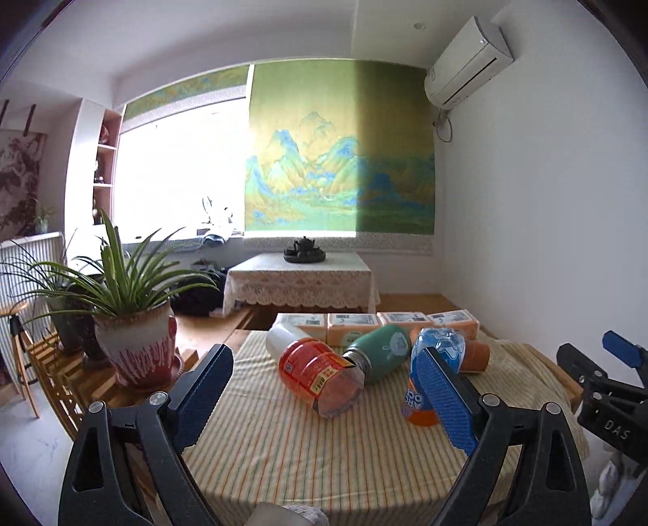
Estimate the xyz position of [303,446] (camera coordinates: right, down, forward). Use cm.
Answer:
(-2.6, 20.0, 24.1)

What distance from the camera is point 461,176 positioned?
1438 mm

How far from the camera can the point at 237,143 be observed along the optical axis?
2281mm

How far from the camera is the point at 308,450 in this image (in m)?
0.23

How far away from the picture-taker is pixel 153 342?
30.5cm

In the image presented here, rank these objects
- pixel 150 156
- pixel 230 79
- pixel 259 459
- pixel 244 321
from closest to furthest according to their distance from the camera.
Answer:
1. pixel 259 459
2. pixel 244 321
3. pixel 230 79
4. pixel 150 156

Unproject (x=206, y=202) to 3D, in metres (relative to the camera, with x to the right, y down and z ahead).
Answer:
(-1.288, -0.795, 2.403)

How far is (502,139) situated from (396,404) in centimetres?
137.0

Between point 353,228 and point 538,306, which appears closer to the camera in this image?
point 538,306

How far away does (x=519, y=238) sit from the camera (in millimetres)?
917

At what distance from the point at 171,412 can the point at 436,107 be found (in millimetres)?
2211

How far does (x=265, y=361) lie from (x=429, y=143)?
1907 mm

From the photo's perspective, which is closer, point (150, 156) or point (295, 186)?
point (295, 186)

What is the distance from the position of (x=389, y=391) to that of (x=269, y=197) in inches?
65.67

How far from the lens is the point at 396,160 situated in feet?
5.44

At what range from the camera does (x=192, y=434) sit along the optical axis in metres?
0.06

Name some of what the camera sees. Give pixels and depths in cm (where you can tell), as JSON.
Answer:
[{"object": "red clear jar", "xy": [320, 376]}, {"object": "potted plant", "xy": [134, 344], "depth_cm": 27.6}, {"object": "green flask", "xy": [381, 356], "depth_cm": 34.7}]

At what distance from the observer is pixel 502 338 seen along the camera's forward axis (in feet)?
3.40
